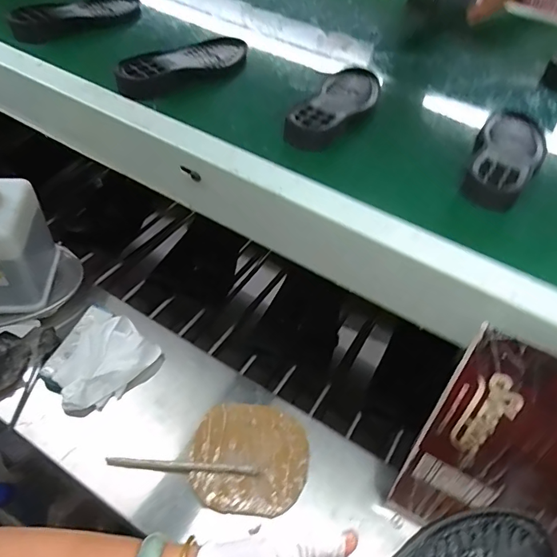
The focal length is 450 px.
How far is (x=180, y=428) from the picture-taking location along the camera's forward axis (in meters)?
0.637

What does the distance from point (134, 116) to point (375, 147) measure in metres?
0.296

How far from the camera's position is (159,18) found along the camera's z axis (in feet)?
2.496

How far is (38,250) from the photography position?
2.571 feet

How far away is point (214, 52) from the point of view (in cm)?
66.4

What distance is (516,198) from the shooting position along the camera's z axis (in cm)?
47.1

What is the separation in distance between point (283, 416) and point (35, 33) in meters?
0.672

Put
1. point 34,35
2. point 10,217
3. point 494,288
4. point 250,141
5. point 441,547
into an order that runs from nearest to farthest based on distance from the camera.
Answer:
point 441,547
point 494,288
point 250,141
point 10,217
point 34,35

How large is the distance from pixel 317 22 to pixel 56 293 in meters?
0.650

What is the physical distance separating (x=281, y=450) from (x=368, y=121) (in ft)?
1.470

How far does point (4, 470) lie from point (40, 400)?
0.392m

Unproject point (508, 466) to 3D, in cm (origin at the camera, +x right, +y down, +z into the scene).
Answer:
(22.2, 18.2, 43.4)

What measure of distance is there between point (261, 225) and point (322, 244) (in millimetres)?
73

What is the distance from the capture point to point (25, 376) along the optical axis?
65.0 centimetres

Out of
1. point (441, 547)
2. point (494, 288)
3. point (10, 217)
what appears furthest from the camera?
point (10, 217)

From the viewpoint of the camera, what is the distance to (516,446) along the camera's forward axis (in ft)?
1.379

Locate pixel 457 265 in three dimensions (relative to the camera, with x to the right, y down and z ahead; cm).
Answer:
(16.3, -1.2, 40.8)

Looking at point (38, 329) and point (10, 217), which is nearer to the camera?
point (10, 217)

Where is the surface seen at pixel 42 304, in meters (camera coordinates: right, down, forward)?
(-0.373, 0.041, 0.711)

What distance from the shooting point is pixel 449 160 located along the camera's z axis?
0.574m

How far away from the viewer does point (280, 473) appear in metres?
0.594

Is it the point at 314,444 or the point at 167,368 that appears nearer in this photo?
the point at 314,444

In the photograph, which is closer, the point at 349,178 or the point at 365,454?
the point at 349,178
